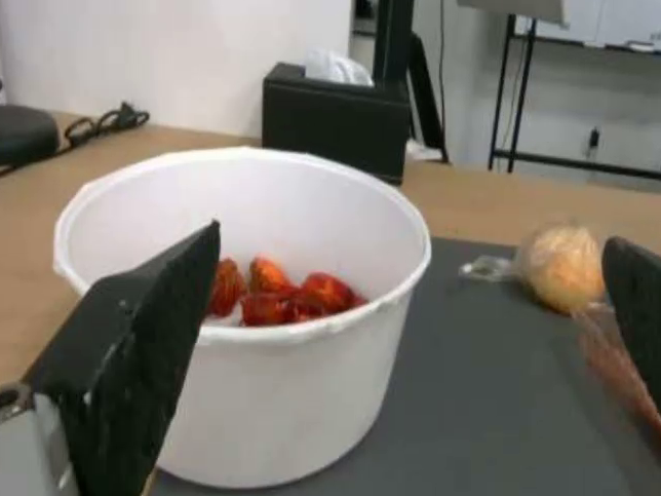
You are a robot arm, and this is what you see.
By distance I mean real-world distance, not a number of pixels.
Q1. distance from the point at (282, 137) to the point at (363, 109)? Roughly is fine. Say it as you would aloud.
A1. Eleven centimetres.

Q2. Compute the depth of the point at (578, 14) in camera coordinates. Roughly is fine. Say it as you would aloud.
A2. Two hundred sixty-four centimetres.

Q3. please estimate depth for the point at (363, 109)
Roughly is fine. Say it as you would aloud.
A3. Sixty-seven centimetres.

